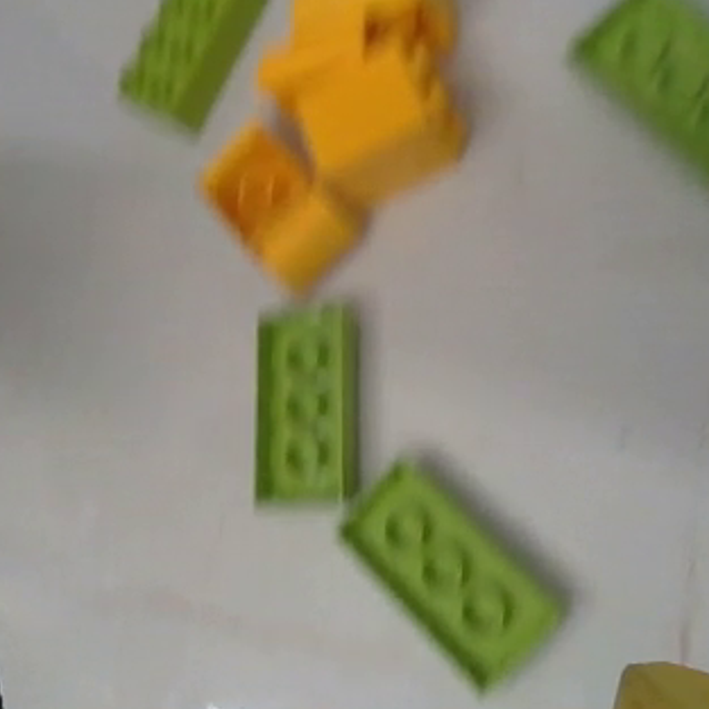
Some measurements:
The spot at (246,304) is 0 cm above the tabletop.
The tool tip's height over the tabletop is 17 cm.
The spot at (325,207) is 2 cm above the tabletop.
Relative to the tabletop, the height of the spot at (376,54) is 3 cm.
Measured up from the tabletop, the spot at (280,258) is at 2 cm.
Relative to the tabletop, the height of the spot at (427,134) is 2 cm.
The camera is 26 cm above the tabletop.
